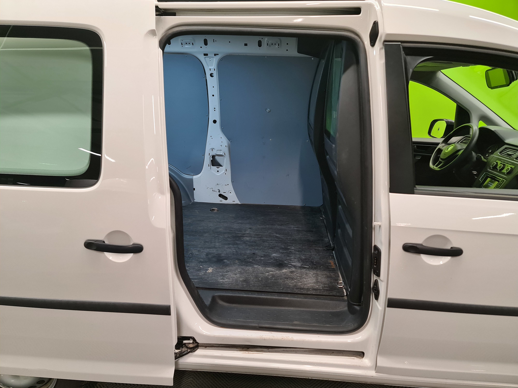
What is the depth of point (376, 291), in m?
1.36
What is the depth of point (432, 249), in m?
1.23
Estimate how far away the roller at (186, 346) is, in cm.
144.6
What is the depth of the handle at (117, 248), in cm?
119.1
